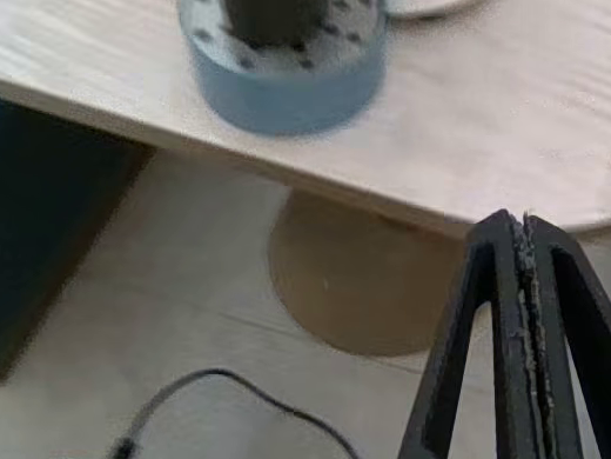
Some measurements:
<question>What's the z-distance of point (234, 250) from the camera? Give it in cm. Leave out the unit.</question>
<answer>124.5</answer>
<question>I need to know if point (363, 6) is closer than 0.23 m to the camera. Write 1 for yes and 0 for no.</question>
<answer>0</answer>
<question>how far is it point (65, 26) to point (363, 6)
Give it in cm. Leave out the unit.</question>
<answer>20.7</answer>
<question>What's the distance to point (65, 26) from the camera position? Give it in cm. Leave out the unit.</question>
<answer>54.7</answer>
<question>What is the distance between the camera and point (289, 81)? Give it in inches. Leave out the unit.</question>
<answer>17.1</answer>
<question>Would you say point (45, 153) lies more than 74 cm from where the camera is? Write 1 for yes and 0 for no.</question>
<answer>1</answer>
